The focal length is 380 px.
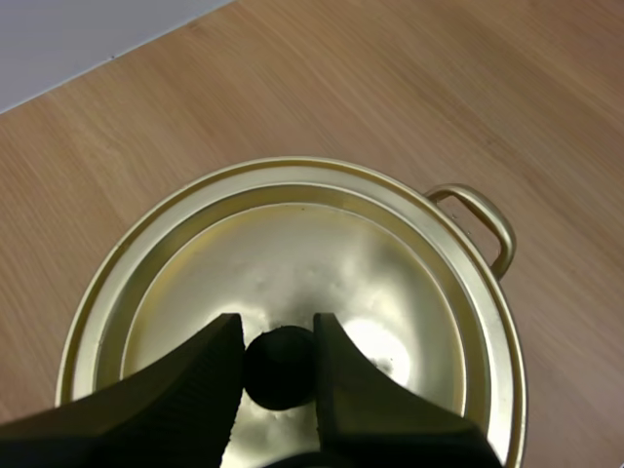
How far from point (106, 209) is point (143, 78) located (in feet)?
0.385

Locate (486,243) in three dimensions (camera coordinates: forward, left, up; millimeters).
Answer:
(264, -117, -7)

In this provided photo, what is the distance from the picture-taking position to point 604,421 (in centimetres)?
22.5

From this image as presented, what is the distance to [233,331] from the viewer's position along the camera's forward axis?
0.380 feet

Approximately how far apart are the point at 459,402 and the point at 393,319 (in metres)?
0.043

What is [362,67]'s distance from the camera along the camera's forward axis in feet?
1.047

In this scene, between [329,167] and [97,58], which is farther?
[97,58]

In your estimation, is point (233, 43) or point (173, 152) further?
point (233, 43)

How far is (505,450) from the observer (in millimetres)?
142

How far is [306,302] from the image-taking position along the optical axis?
17.2 cm

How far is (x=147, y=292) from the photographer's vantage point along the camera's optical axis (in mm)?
170

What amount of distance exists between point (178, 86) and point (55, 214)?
0.135m

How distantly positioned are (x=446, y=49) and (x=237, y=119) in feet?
0.634

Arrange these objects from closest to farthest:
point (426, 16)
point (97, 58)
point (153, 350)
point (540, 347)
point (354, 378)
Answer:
point (354, 378)
point (153, 350)
point (540, 347)
point (97, 58)
point (426, 16)

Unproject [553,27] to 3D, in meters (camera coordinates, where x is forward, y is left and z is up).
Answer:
(0.346, -0.216, 0.190)

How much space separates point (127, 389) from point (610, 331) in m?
0.288

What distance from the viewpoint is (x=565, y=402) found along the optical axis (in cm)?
22.9

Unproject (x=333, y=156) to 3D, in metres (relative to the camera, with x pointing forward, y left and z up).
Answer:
(0.286, -0.011, 0.058)

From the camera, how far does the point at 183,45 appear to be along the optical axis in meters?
0.321

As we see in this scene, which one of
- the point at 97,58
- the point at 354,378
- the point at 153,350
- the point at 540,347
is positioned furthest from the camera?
the point at 97,58

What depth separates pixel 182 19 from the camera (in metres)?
0.328

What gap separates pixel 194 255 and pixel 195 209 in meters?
0.022

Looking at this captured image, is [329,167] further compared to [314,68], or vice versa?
[314,68]
